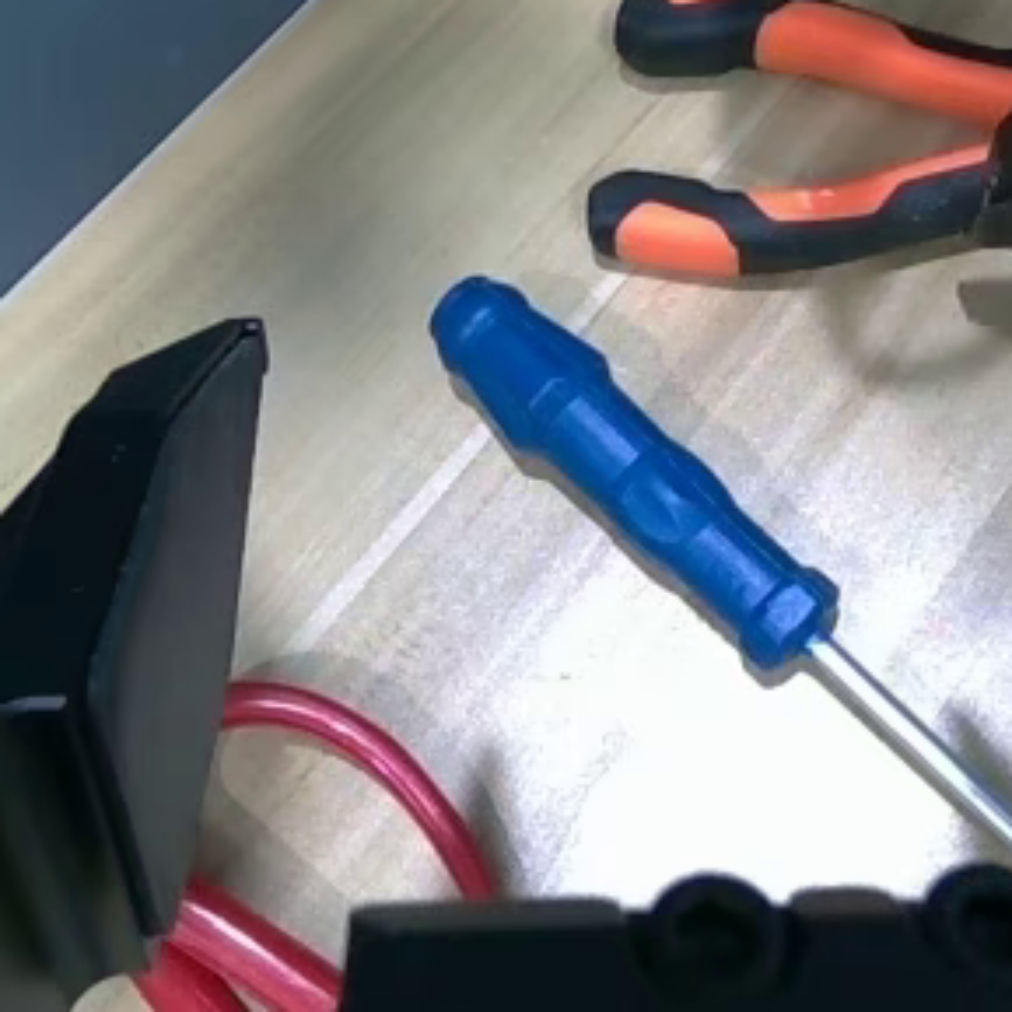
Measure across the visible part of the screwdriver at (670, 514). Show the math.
Physical size ~ 12.9 cm
Endpoints: (447, 294), (1001, 840)
Apparent size = sqrt((1001 - 447)**2 + (840 - 294)**2) = 778 px
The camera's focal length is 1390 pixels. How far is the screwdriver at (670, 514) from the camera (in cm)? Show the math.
Depth = focal length * physical size / apparent size = 1390 * 12.9 / 778 = 23.0 cm
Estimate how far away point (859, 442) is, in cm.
24.5
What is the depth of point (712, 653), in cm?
23.2
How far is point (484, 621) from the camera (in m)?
0.238
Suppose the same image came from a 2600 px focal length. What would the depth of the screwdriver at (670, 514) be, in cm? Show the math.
Depth = focal length * physical size / apparent size = 2600 * 12.9 / 778 = 43.1 cm
